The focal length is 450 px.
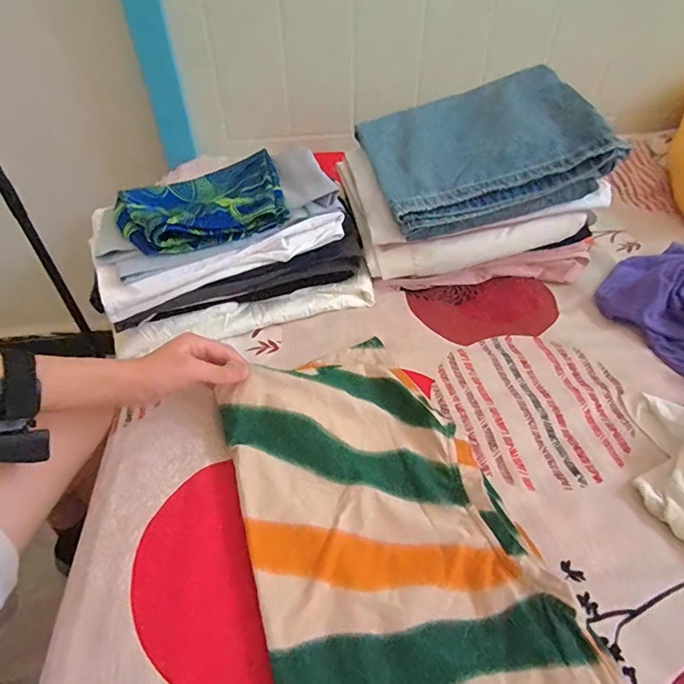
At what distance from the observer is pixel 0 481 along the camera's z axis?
1.453 feet

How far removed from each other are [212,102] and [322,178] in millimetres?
425

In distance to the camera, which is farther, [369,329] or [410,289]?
[410,289]

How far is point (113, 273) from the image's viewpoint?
572 millimetres

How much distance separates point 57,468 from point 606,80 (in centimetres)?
122.5

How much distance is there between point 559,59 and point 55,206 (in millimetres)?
1610

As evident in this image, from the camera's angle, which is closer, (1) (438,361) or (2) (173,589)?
(2) (173,589)

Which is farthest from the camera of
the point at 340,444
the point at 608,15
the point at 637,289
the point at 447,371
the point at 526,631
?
the point at 608,15

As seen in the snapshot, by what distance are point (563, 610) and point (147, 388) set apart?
1.381 ft

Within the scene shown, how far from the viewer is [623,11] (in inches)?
33.43

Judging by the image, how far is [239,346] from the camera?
0.633 m

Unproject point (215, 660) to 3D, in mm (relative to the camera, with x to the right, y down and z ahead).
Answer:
(-98, 247, 349)

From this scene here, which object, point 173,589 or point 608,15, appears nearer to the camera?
point 173,589

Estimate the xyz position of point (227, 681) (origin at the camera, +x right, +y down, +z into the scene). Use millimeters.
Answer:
(-86, 256, 340)

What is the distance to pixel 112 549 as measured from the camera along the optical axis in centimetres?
41.8

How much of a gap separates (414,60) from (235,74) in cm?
34.8

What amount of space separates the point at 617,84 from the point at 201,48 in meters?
0.864

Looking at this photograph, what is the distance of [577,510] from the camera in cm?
44.1

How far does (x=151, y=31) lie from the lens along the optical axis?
794mm

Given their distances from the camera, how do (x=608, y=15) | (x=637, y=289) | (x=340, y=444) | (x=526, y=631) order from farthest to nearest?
(x=608, y=15)
(x=637, y=289)
(x=340, y=444)
(x=526, y=631)

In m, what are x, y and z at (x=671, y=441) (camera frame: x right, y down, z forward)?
(0.355, 0.107, 0.485)

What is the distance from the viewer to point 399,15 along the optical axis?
0.831 metres

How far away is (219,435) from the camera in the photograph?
1.631 feet
